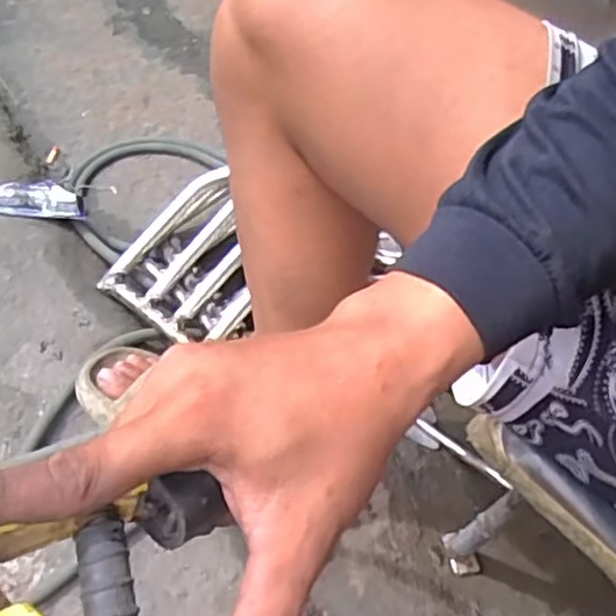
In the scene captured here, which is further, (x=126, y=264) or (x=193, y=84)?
(x=193, y=84)

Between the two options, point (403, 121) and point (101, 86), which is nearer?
point (403, 121)

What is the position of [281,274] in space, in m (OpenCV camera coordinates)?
(-0.022, -0.027, 0.541)

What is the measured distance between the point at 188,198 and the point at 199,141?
252 mm

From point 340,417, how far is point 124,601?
0.097 m

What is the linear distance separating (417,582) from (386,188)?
0.489 m

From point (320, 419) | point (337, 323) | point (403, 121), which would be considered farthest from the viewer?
point (403, 121)

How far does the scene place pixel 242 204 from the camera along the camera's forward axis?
530mm

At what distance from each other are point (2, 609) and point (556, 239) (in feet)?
0.805

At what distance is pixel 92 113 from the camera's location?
3.715 ft

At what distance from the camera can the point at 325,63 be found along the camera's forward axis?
39.0 centimetres

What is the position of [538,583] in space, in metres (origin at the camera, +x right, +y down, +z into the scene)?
(0.228, 0.275, 0.771)

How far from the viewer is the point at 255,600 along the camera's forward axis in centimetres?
24.2

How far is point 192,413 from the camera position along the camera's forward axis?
24.6 centimetres

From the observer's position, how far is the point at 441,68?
382 mm

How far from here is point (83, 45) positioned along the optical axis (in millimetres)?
1238

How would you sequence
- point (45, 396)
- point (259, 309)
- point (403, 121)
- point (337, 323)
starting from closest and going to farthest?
point (337, 323) < point (403, 121) < point (259, 309) < point (45, 396)

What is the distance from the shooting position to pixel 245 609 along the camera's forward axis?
241 mm

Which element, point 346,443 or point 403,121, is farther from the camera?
point 403,121

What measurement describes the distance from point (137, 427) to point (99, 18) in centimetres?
128.0

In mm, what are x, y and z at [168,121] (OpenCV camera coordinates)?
(-236, -315, 1141)

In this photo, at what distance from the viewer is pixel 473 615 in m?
0.745

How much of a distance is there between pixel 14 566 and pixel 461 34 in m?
0.594
